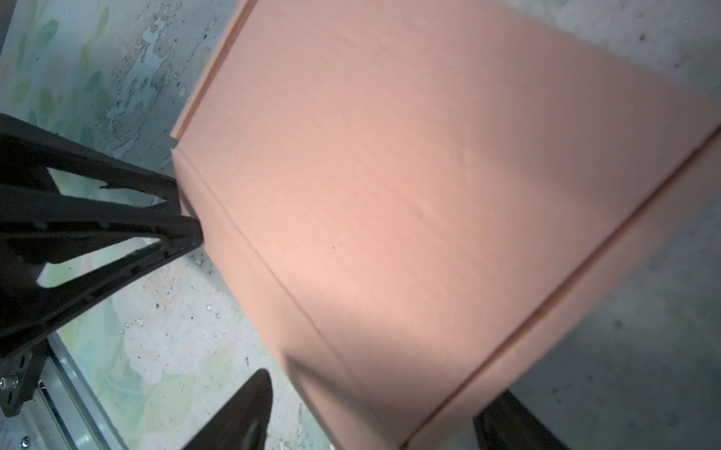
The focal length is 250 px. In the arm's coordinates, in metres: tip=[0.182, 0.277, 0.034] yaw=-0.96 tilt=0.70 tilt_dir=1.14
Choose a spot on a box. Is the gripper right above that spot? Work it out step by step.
Box: pixel (409, 175)
Spot straight below the gripper: (363, 380)
Offset right in the image ≈ 0.024 m
Offset up in the image ≈ 0.064 m
Image right, in the arm's axes = (cos(yaw), sin(yaw)) = (cos(-0.96), sin(-0.96)) = (0.574, -0.819)
Image up, in the arm's axes = (-sin(yaw), cos(yaw)) = (0.819, 0.574)
Move = offset right × image right + offset up × image up = 0.024 × (0.574, -0.819) + 0.064 × (0.819, 0.574) = (0.066, 0.017) m
Target = tip + move = (0.182, 0.277) + (0.066, 0.017) = (0.248, 0.294) m
Distance to move = √(0.066² + 0.017²) = 0.068 m
Lined up (within 0.02 m)? 0.068 ≥ 0.02, so no
